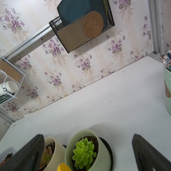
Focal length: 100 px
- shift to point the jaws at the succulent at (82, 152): Left 0.009 meters, down 0.156 meters
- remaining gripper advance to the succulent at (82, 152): 0.079 meters
